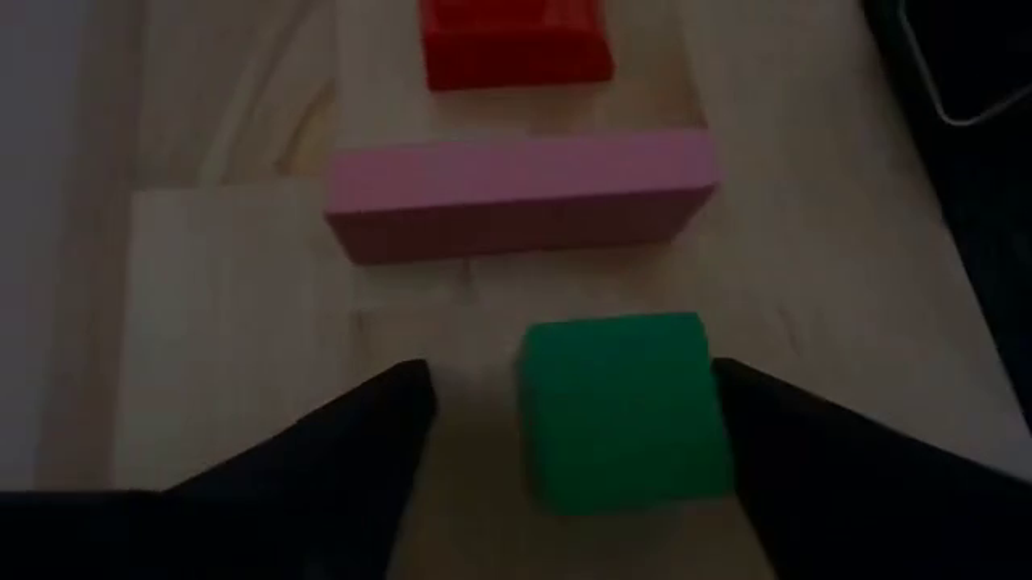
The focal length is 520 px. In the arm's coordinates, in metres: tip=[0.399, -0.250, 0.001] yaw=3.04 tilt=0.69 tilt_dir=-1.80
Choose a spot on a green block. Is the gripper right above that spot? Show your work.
Green block: pixel (624, 437)
Where the gripper would land: (567, 386)
Gap right in the image ≈ 0.004 m
Gap up in the image ≈ -0.012 m
Image right, in the arm's axes = (cos(yaw), sin(yaw)) = (cos(3.04), sin(3.04)) = (-0.995, 0.101)
Image up, in the arm's axes = (-sin(yaw), cos(yaw)) = (-0.101, -0.995)
Move = gap right × image right + gap up × image up = 0.004 × (-0.995, 0.101) + (-0.012) × (-0.101, -0.995) = (-0.003, 0.012) m
Target = tip + move = (0.399, -0.250) + (-0.003, 0.012) = (0.396, -0.238) m
Distance to move = √((-0.003)² + 0.012²) = 0.012 m
Lined up (within 0.02 m)? 0.012 < 0.02, so yes
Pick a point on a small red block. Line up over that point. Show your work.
Small red block: pixel (500, 42)
Where the gripper would land: (567, 386)
Gap right in the image ≈ -0.015 m
Gap up in the image ≈ 0.075 m
Image right, in the arm's axes = (cos(yaw), sin(yaw)) = (cos(3.04), sin(3.04)) = (-0.995, 0.101)
Image up, in the arm's axes = (-sin(yaw), cos(yaw)) = (-0.101, -0.995)
Move = gap right × image right + gap up × image up = -0.015 × (-0.995, 0.101) + 0.075 × (-0.101, -0.995) = (0.007, -0.076) m
Target = tip + move = (0.399, -0.250) + (0.007, -0.076) = (0.406, -0.326) m
Distance to move = √(0.007² + (-0.076)²) = 0.076 m
Lined up already (within 0.02 m)? 0.076 ≥ 0.02, so no
